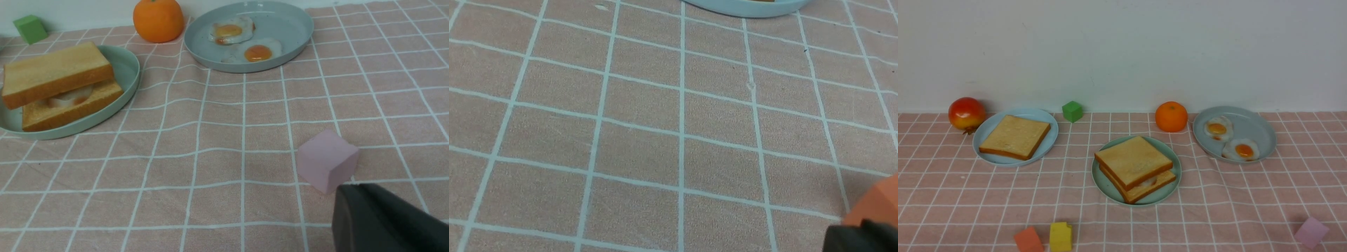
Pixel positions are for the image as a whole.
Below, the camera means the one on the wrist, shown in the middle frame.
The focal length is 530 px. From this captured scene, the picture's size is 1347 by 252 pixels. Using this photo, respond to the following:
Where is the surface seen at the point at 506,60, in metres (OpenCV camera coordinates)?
(-0.103, -0.040, 0.323)

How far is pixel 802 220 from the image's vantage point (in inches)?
11.59

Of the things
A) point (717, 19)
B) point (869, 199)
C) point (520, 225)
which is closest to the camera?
point (520, 225)

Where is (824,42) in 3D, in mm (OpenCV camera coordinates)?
(126, -70, 447)

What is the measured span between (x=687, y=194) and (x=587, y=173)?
55 mm

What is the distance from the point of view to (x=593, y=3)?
0.40m

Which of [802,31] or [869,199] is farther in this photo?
[802,31]

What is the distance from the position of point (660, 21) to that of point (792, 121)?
4.96 inches

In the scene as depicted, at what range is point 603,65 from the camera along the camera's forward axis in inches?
13.63

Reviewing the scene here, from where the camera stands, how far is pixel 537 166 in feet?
0.89

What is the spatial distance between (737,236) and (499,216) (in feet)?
0.39

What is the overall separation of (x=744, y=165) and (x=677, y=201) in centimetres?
5.7

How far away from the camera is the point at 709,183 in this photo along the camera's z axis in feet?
0.97

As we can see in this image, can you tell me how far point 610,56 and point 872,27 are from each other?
261 mm

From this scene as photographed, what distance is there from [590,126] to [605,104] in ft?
0.07

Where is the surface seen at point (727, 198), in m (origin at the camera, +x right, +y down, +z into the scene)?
(0.030, 0.040, 0.291)

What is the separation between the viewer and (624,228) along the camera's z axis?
0.844 feet

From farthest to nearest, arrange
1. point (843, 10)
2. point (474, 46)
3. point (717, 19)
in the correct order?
point (843, 10) → point (717, 19) → point (474, 46)

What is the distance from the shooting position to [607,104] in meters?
0.32

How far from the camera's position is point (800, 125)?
35.8 centimetres

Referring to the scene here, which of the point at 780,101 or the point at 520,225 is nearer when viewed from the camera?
the point at 520,225

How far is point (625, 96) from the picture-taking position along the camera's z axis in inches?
12.99

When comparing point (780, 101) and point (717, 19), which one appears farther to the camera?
point (717, 19)
